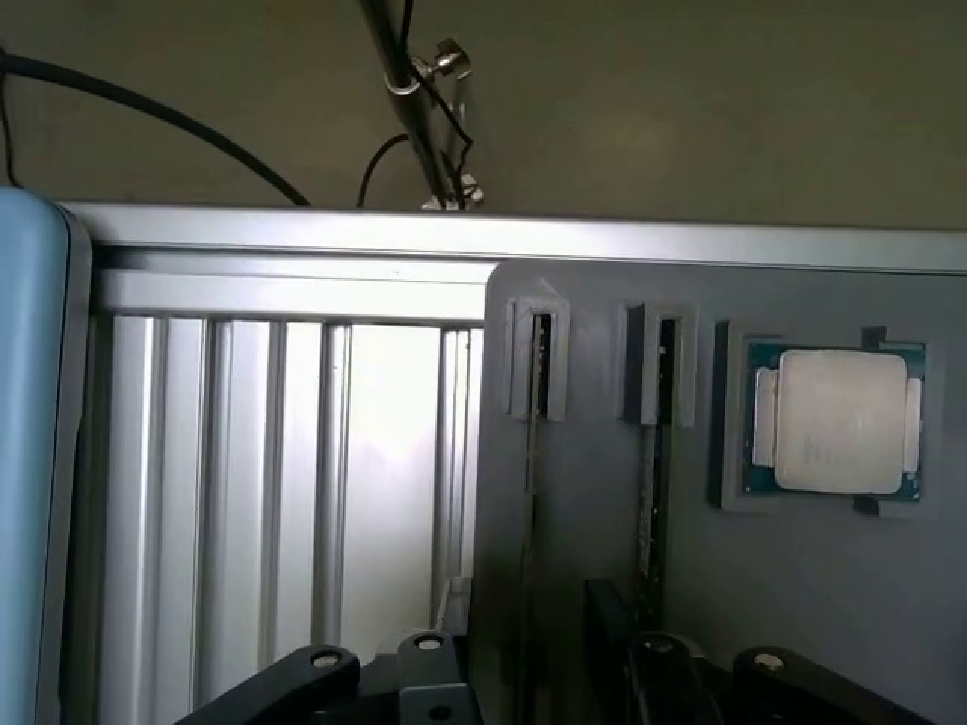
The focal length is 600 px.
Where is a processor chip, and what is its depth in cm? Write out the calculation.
Pixel: (839, 422)
Edge pixels: (754, 418), (920, 426)
Apparent size = √((920 − 754)² + (426 − 418)²) = 166 px
Physical size ≈ 5.0 cm
Distance = focal length × physical size ÷ apparent size = 600 × 5.0 ÷ 166 = 18.1 cm
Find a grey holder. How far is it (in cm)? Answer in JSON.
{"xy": [846, 606], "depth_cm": 18.7}
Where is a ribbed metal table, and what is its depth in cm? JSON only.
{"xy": [274, 500], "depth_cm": 20.2}
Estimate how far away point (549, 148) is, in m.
1.041
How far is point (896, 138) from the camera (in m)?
1.039
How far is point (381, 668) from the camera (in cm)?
9.6
